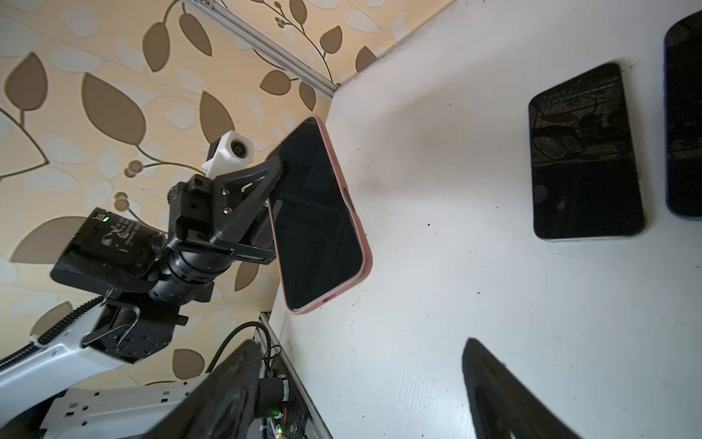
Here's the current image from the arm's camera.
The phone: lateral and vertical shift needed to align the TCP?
Shift it 2.8 cm left and 0.6 cm up.
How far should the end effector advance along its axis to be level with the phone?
That'd be 10.2 cm.
